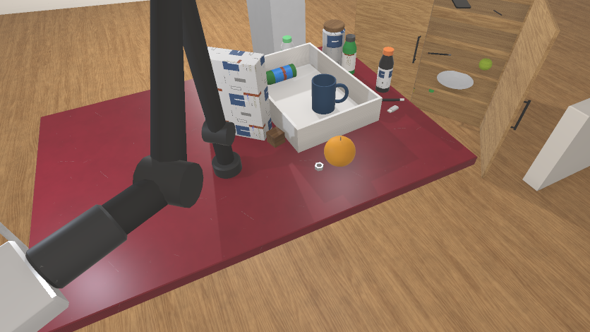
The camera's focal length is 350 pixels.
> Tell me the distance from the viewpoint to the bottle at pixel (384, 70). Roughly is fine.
Estimated at 1.0 m.
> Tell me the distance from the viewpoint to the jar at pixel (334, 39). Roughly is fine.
Estimated at 1.1 m.
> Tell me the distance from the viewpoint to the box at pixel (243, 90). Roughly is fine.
Estimated at 0.8 m.
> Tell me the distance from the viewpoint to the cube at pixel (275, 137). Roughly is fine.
Estimated at 0.9 m.
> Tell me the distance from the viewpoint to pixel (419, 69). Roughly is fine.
Estimated at 2.3 m.
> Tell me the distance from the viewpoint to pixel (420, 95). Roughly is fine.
Estimated at 2.4 m.
